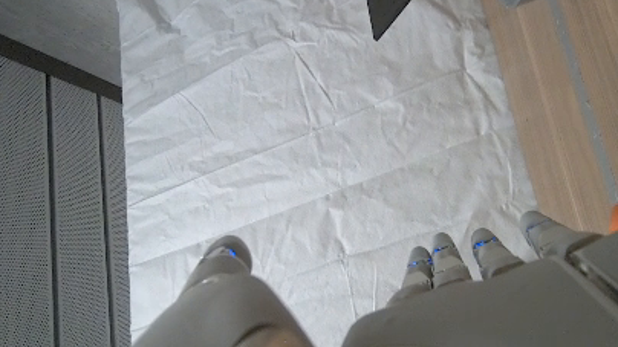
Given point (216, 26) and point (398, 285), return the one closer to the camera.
Point (398, 285).
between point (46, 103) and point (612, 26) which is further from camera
Point (46, 103).
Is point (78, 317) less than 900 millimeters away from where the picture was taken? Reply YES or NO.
NO.
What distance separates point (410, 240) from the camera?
553 millimeters.
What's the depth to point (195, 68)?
841 millimeters.
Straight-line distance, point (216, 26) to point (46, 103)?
1071 millimeters.
